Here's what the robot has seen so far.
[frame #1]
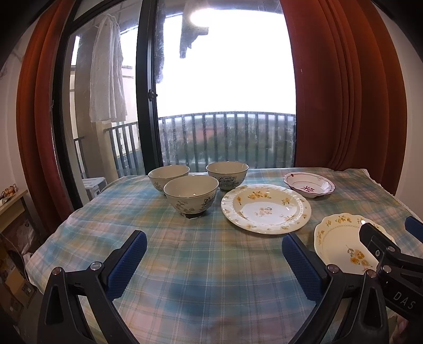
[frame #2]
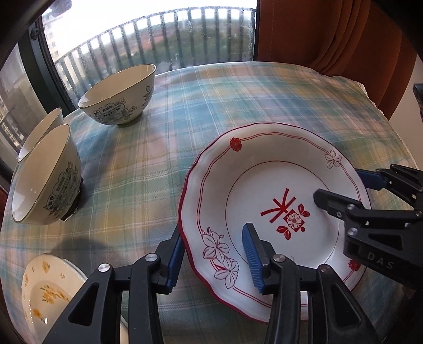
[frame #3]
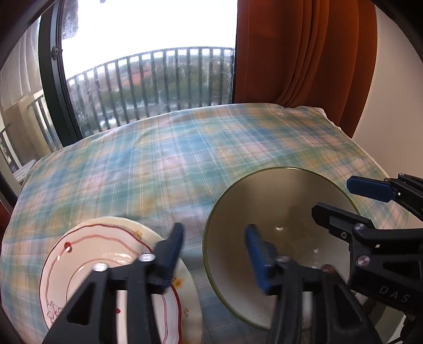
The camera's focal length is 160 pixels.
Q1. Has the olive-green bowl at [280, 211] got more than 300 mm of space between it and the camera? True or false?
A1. False.

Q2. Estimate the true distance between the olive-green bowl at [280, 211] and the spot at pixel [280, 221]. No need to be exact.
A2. 10 mm.

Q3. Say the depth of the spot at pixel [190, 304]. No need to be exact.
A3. 106 mm.

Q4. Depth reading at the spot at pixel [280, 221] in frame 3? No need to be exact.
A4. 138 mm.

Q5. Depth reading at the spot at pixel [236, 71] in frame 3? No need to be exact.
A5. 450 mm.

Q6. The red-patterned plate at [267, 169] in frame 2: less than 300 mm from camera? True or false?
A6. True.

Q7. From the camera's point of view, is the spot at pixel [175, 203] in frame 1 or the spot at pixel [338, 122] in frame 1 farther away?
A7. The spot at pixel [338, 122] in frame 1.

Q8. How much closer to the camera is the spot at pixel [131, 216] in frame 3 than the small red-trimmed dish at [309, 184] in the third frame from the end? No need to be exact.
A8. 265 mm.

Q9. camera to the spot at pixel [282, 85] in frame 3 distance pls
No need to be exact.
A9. 459 mm.

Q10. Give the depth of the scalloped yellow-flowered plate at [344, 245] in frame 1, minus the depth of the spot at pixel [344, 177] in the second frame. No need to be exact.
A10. 97 mm.

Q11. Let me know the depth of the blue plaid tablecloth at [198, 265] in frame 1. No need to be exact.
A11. 240 mm.

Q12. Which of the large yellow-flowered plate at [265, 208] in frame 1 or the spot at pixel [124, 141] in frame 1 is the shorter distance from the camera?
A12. The large yellow-flowered plate at [265, 208] in frame 1.

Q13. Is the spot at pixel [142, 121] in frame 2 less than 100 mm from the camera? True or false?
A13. False.

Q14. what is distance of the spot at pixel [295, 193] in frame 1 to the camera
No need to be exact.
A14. 374 mm.

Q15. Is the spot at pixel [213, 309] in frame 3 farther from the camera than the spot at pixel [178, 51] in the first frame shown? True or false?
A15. False.

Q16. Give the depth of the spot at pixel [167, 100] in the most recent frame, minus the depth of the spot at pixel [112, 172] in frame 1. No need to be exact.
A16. -1727 mm.

